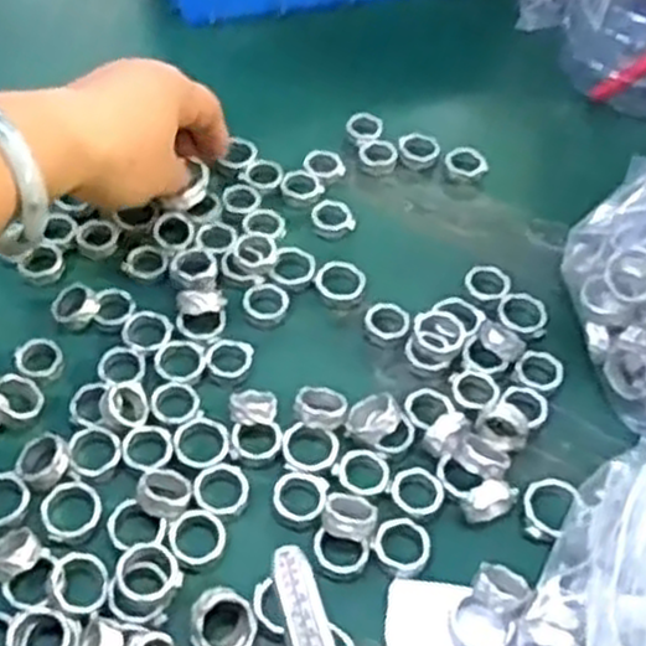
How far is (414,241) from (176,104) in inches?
5.42

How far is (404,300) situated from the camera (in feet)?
1.442

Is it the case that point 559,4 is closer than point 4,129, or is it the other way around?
point 4,129

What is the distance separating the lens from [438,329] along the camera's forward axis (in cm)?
42.0

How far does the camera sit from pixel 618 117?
0.548 m

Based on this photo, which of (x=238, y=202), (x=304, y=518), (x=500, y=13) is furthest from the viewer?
(x=500, y=13)

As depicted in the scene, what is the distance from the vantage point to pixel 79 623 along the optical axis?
33.1cm

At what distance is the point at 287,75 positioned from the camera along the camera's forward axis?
0.556 meters

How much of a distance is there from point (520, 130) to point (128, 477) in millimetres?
312

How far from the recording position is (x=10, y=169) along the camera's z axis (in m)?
0.327

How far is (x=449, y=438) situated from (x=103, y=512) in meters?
0.140

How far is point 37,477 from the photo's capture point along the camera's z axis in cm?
36.2

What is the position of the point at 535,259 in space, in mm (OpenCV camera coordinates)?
(102, -31, 455)

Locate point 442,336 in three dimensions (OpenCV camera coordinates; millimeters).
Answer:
(52, 6, 419)

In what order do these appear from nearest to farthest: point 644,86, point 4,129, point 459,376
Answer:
point 4,129, point 459,376, point 644,86

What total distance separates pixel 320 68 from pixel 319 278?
18.1 centimetres

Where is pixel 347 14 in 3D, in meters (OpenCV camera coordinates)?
(0.016, -0.198, 0.585)

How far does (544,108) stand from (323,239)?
18.2cm

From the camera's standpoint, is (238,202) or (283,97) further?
(283,97)

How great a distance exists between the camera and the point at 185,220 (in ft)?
1.486

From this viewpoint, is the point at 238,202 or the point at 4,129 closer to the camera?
the point at 4,129

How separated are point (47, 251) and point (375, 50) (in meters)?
0.253

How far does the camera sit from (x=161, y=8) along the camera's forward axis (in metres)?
0.572
